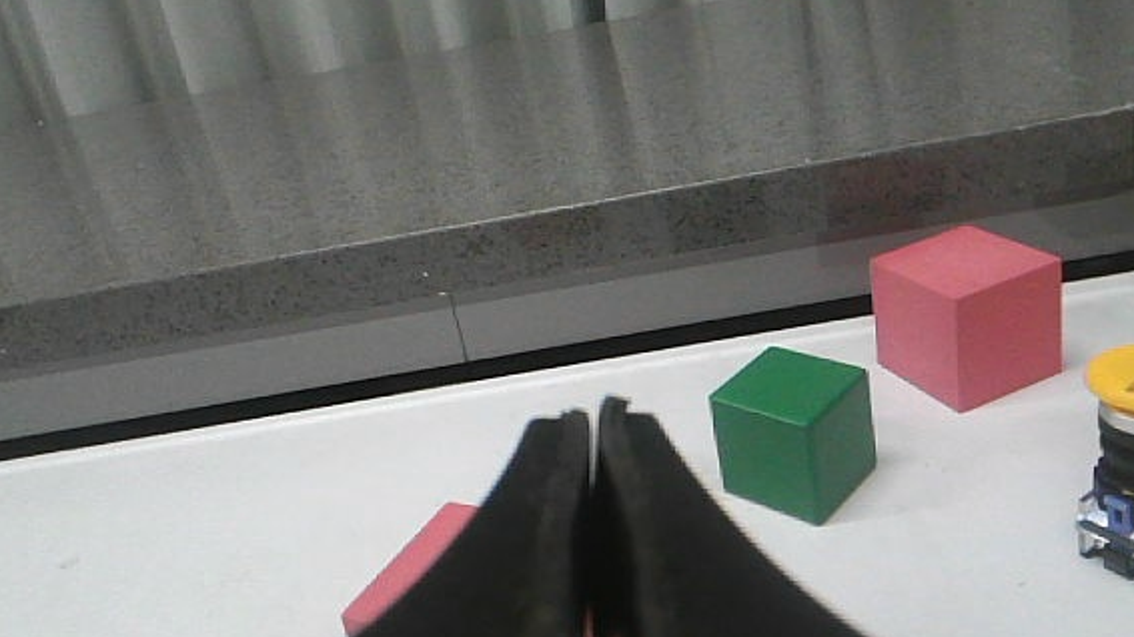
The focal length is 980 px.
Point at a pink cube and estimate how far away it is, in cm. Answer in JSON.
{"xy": [964, 297], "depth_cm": 43.9}
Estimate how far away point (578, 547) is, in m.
0.090
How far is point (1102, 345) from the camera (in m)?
0.483
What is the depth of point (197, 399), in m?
0.585
